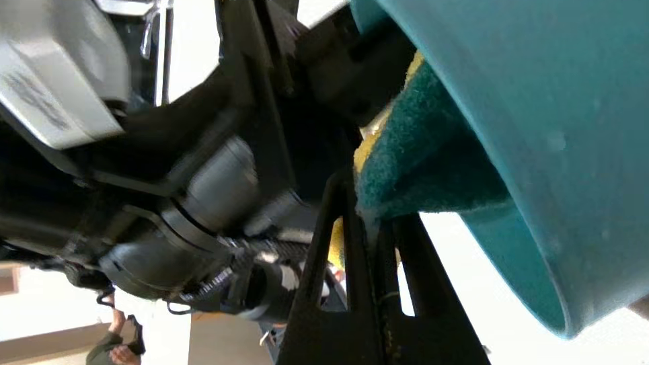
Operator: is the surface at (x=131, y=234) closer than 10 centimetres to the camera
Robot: no
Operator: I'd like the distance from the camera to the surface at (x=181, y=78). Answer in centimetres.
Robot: 113.3 centimetres
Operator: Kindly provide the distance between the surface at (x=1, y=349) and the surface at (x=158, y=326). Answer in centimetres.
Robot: 230.0 centimetres
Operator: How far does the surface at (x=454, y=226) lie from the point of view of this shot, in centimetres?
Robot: 38.3 centimetres
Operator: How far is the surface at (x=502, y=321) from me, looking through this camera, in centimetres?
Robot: 34.4 centimetres
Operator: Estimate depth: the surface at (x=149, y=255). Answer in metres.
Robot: 0.213 metres
